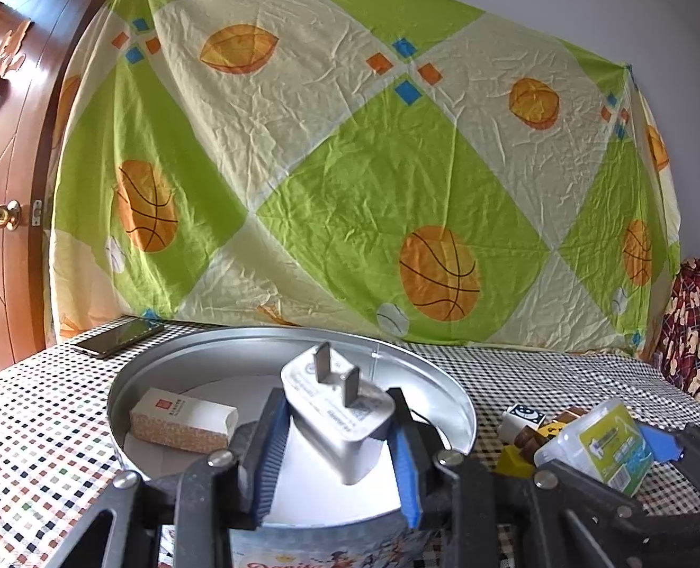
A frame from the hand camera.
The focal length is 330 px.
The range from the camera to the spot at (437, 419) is 10 in.
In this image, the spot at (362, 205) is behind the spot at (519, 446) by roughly 12 in.
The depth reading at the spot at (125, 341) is 15 in.
